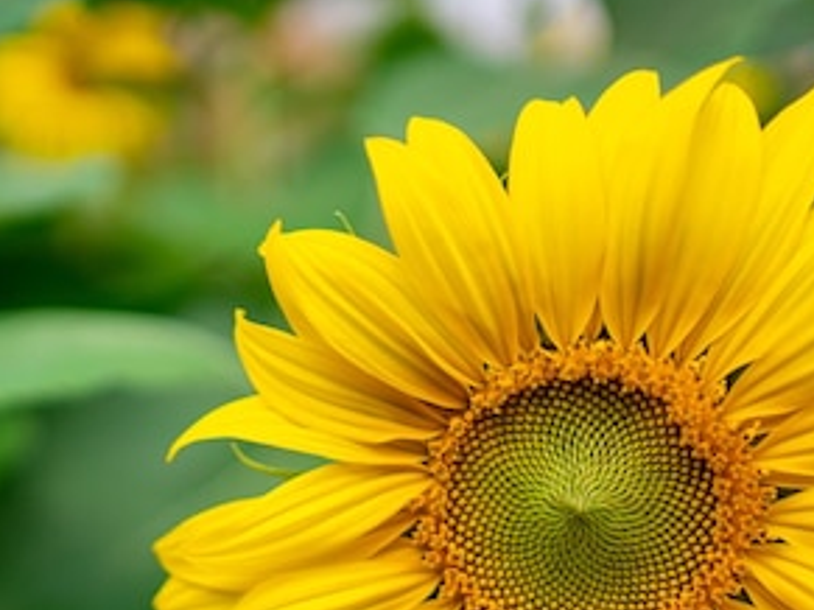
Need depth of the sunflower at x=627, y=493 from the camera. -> 43.3 cm
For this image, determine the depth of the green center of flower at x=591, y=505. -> 43.2 cm
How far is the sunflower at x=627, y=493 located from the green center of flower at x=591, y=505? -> 0.6 cm
